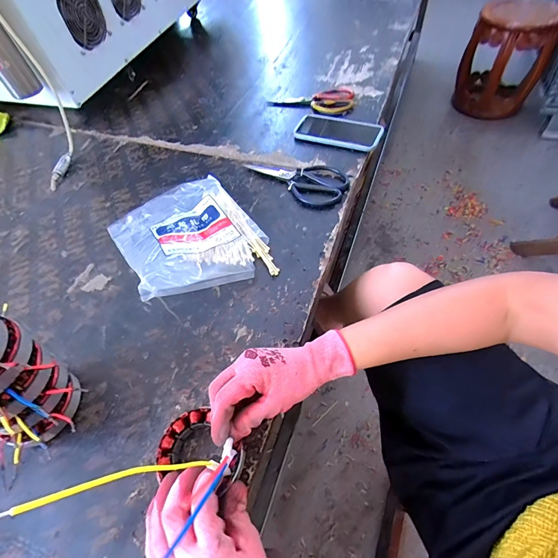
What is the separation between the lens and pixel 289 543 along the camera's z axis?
73.2 cm

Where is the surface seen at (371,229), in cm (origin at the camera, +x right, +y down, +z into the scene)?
(34.7, -18.7, 122.4)

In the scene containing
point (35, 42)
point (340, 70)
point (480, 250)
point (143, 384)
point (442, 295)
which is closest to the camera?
point (442, 295)

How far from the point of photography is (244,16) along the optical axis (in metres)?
1.152

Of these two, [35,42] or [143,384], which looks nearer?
[143,384]

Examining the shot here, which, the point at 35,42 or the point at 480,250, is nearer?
the point at 35,42

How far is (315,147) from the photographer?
64.6cm

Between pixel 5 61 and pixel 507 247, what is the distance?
1.414 metres

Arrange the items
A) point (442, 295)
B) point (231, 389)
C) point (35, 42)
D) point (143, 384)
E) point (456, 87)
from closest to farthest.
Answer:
1. point (231, 389)
2. point (442, 295)
3. point (143, 384)
4. point (35, 42)
5. point (456, 87)

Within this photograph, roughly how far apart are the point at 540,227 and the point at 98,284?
1392mm

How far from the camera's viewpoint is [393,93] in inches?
55.79

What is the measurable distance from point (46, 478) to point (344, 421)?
2.263 ft

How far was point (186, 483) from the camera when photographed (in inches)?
11.08

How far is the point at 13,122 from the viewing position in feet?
2.587

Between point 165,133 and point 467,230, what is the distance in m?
1.038

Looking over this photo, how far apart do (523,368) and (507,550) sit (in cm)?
18.2

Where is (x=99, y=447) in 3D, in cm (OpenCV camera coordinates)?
(-20.1, 18.9, 36.4)

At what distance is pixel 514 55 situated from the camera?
1281mm

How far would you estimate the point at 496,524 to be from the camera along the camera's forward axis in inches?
13.00

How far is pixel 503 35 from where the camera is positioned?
1189mm

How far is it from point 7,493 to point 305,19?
1260mm

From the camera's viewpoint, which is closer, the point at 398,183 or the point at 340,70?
the point at 340,70

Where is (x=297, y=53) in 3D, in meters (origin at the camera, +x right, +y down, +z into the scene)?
(0.053, -0.628, 0.907)
